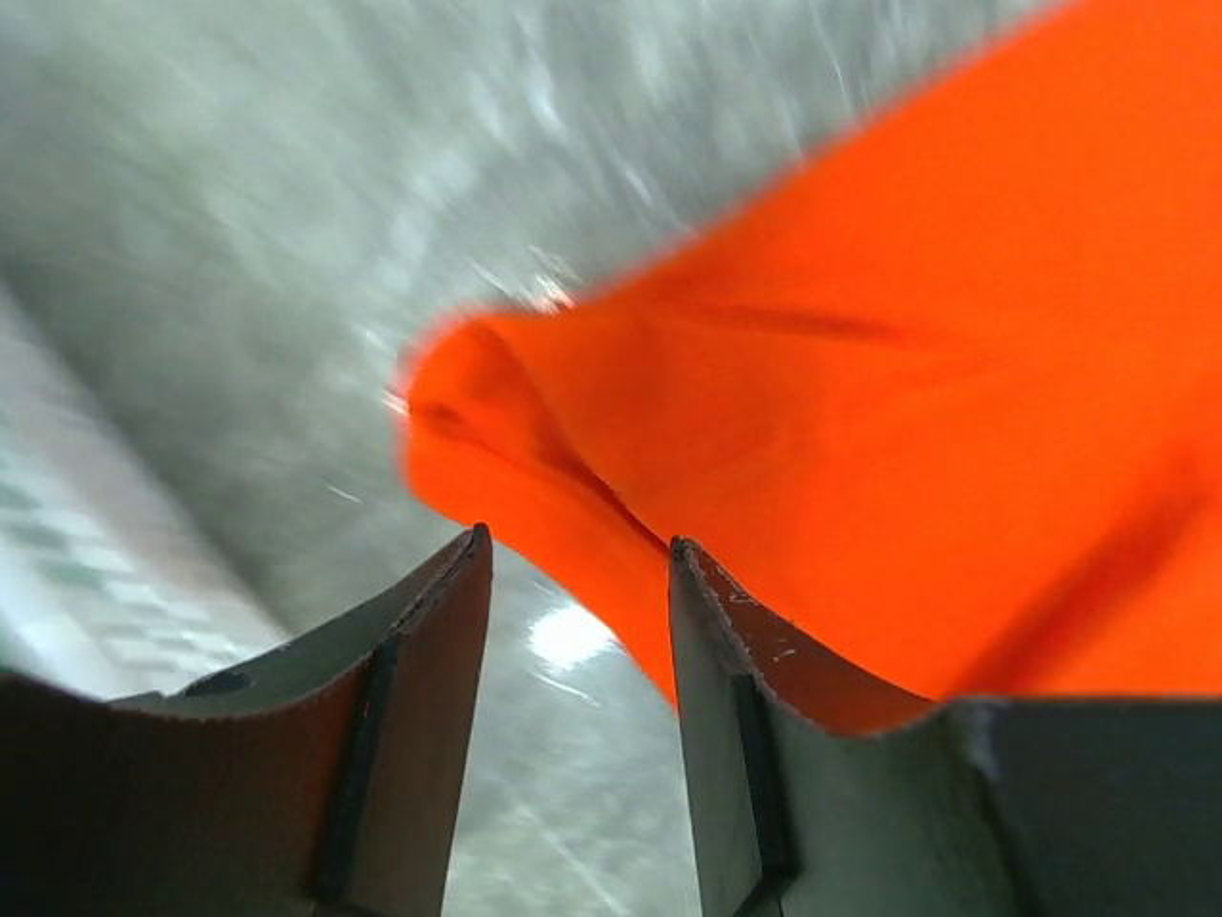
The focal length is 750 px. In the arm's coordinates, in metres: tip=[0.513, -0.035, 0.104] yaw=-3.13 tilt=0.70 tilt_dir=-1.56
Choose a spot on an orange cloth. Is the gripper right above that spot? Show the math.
Orange cloth: at (919, 390)
Where the gripper would land: (592, 469)
Gap right in the picture ≈ 0.099 m
Gap up in the picture ≈ 0.026 m
Picture right, in the arm's axes = (cos(yaw), sin(yaw)) = (cos(-3.13), sin(-3.13)) = (-1.000, -0.012)
Picture up, in the arm's axes = (-sin(yaw), cos(yaw)) = (0.012, -1.000)
Move = gap right * picture right + gap up * picture up = 0.099 * (-1.000, -0.012) + 0.026 * (0.012, -1.000) = (-0.099, -0.027) m
New position = tip + move = (0.513, -0.035) + (-0.099, -0.027) = (0.414, -0.062) m
Length of the move = sqrt((-0.099)^2 + (-0.027)^2) = 0.103 m
Lined up (within 0.02 m)? 0.103 >= 0.02, so no
